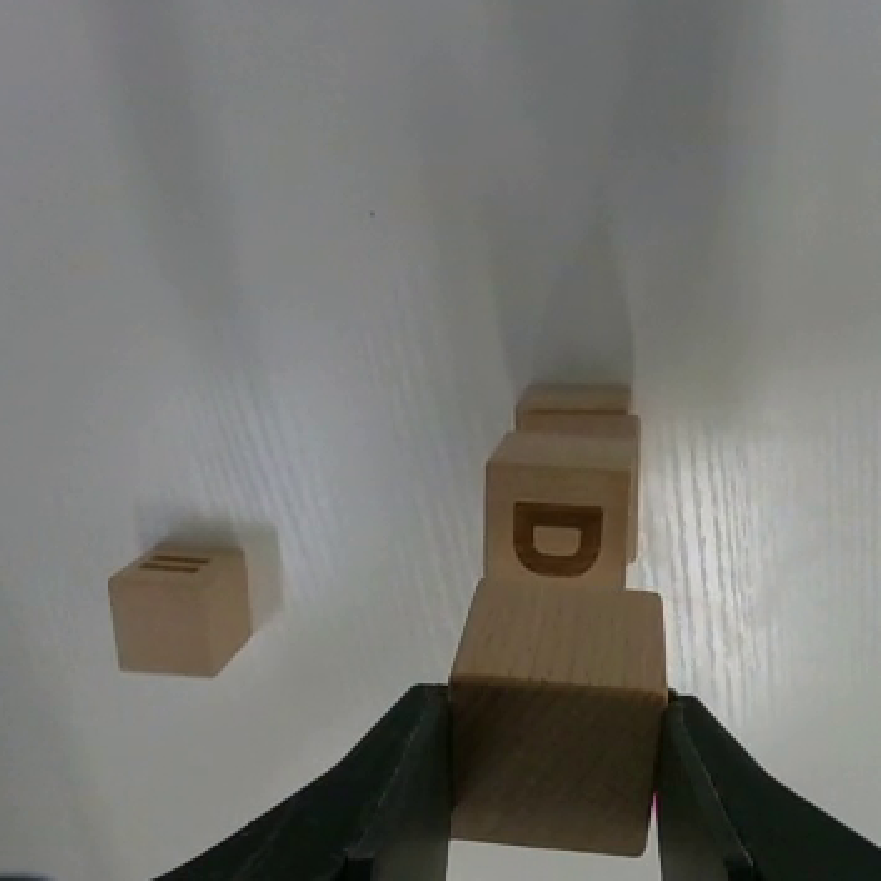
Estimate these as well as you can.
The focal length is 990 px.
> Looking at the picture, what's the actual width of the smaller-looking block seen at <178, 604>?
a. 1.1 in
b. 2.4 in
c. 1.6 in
c
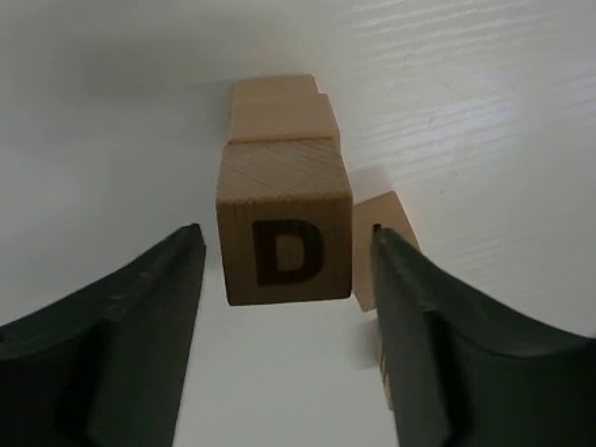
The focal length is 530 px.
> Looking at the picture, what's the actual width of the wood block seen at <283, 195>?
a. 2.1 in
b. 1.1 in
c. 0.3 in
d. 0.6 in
b
